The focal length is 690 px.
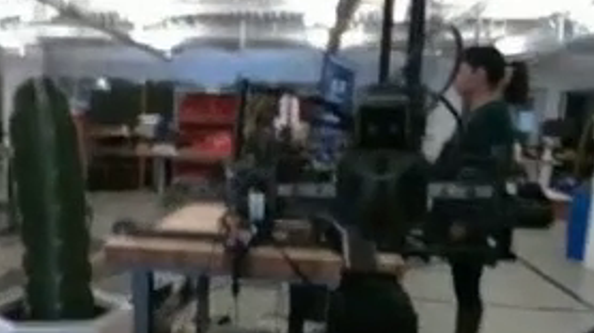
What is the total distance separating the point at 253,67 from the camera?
5.565 metres

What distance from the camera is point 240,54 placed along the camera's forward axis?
5.544 meters

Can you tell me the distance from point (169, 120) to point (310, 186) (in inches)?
187.61

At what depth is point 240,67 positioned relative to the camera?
5.551 m

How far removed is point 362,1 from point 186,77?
55.76 inches

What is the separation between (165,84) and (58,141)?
480.1 cm

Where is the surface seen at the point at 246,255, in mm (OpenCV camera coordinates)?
(-134, 232, 1810)

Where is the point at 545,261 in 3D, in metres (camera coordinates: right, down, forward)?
(1.842, 0.737, 5.588)

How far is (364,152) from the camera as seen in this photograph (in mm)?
626

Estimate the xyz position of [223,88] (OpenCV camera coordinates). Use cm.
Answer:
(-58.6, -59.7, 545.6)

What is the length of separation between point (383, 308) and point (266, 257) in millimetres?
1085

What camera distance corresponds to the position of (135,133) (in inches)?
203.50

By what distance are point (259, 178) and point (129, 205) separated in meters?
3.195

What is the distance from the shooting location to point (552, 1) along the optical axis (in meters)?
5.433

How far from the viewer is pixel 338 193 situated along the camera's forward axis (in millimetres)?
603

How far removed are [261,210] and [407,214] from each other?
1384 millimetres

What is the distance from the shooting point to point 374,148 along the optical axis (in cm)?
63.4

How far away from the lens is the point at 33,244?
590 mm
